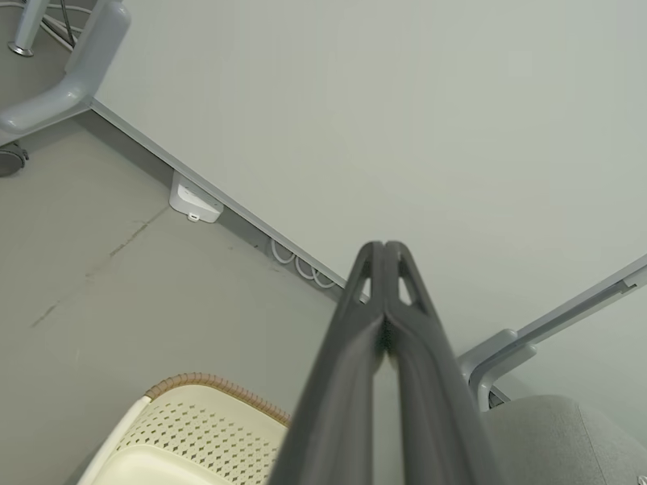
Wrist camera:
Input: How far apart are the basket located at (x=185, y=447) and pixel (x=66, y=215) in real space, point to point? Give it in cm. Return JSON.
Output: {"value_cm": 38.4}
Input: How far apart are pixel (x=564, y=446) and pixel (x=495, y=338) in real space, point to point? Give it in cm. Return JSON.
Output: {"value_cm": 34.1}
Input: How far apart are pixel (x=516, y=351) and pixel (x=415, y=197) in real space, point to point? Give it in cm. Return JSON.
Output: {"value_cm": 49.3}
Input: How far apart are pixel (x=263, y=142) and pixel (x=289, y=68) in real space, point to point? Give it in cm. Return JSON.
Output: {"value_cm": 13.6}
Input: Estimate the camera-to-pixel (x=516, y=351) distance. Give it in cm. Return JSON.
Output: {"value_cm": 90.0}
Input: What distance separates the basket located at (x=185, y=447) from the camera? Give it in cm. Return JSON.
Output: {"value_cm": 51.2}
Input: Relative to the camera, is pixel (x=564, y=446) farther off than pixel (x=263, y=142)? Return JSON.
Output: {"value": false}
